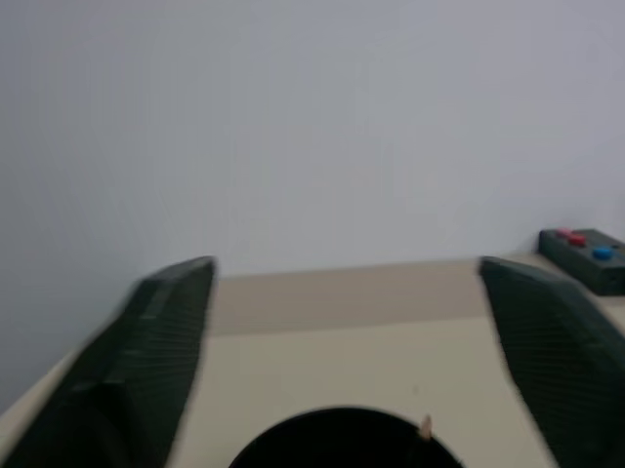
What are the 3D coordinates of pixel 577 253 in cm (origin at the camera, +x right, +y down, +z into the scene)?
(37.4, 2.4, 54.2)

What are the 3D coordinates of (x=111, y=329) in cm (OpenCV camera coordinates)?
(-3.4, 1.6, 6.4)

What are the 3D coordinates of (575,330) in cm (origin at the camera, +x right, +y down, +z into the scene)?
(4.5, 1.6, 6.6)

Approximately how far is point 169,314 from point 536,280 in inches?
2.82

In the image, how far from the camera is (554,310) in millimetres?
71

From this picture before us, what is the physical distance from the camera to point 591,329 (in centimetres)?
6.4

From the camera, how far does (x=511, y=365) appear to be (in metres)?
0.086

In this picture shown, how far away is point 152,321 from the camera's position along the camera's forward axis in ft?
0.215

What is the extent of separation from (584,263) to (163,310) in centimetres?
60.3

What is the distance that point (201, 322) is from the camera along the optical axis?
9.0 centimetres

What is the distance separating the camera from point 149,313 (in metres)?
0.067

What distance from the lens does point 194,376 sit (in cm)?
8.5

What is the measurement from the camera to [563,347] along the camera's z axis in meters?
0.068

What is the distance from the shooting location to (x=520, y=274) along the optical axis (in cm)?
8.2
